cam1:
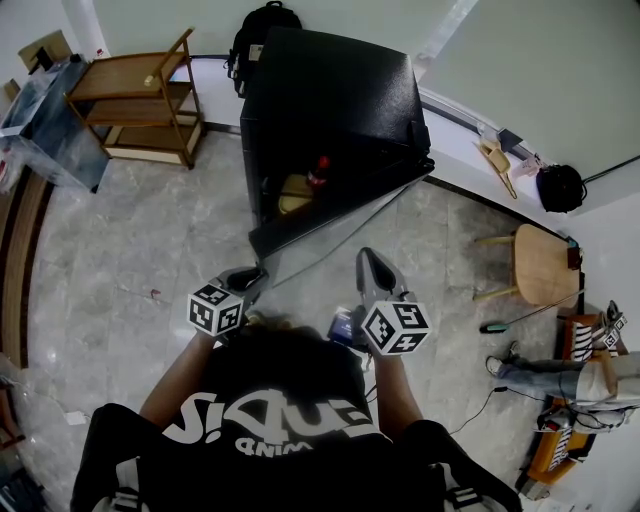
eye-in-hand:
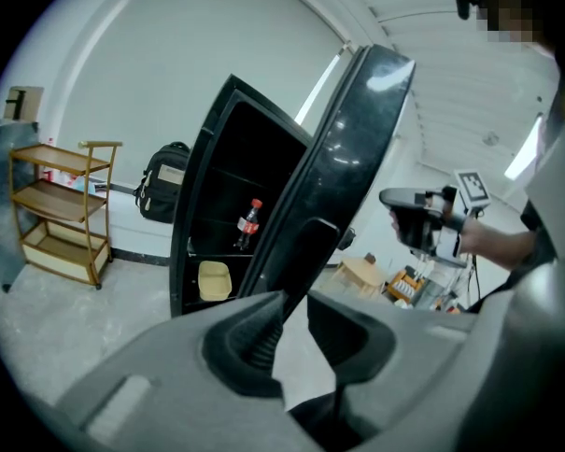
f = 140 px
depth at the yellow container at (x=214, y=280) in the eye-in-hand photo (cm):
49.4
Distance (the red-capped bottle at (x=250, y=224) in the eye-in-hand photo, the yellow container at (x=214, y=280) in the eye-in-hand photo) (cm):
29.2
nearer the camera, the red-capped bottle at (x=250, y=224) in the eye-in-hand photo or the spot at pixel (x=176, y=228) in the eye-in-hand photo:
spot at pixel (x=176, y=228) in the eye-in-hand photo
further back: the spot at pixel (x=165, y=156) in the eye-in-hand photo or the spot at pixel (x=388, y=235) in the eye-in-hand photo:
spot at pixel (x=388, y=235) in the eye-in-hand photo
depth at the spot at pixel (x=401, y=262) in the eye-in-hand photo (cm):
197.2
